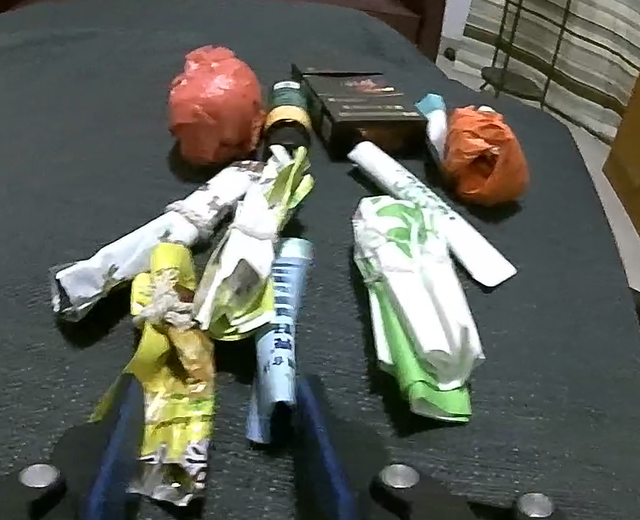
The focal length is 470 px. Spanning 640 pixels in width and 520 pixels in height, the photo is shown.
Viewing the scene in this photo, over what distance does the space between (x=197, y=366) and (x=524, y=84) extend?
75.09 inches

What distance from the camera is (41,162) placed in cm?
19.2

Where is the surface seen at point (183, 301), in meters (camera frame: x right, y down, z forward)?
(-0.037, 0.011, 0.124)

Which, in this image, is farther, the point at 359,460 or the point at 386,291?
the point at 386,291

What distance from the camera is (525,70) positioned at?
67.70 inches

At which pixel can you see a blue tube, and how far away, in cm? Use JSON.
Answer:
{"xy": [282, 323], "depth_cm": 12.8}

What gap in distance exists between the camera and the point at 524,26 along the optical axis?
162.1 cm

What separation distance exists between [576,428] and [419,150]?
0.150m

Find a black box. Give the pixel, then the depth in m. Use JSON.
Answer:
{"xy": [358, 107], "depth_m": 0.218}

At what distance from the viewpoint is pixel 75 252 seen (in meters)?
0.154

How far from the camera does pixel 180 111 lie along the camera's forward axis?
181mm

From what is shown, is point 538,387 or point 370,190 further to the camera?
point 370,190

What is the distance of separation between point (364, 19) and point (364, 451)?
1.672 feet

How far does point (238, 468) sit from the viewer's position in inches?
4.22

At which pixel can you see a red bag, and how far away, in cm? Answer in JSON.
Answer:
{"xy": [214, 103], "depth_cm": 18.1}

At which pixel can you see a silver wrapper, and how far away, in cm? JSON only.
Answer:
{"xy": [146, 247], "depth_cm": 14.3}

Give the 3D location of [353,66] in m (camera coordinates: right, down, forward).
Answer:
(0.023, -0.112, 0.257)

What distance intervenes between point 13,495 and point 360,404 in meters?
0.092

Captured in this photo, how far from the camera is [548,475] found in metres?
0.114

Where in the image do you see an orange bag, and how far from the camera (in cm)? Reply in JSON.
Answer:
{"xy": [483, 156], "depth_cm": 19.2}

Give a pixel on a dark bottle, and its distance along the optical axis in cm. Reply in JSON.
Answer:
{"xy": [290, 119], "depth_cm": 20.1}

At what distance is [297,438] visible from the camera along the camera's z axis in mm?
107

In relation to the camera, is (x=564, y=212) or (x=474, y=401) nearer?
(x=474, y=401)
